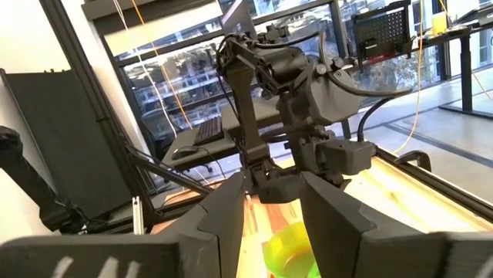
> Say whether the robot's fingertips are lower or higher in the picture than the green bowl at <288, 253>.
higher
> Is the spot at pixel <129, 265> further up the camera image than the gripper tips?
no
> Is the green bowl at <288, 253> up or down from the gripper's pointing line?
down
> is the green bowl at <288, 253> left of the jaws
no
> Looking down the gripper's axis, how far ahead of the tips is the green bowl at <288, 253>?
21.6 centimetres
